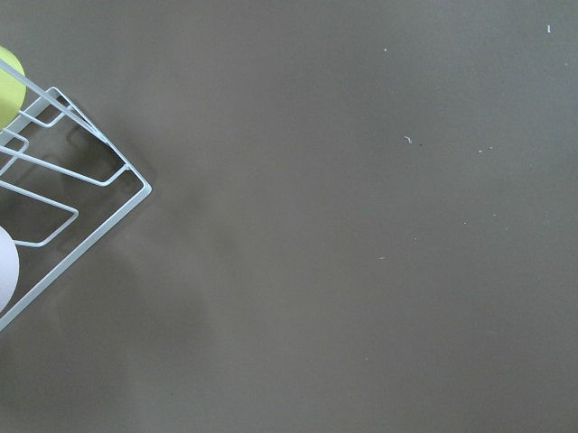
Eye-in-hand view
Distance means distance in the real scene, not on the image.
What's the straight distance from point (219,152) over to point (298,65)? Answer: 10.7 cm.
What is the depth value of point (69,138)? Answer: 38.1 cm.
Could you estimate how far point (364,188) is from the camera? Answer: 36.0 cm.
Estimate the camera's range to point (219,152). Answer: 37.3 cm.
Please estimate how far point (69,138) lies from point (421,106). Answer: 31.8 cm.
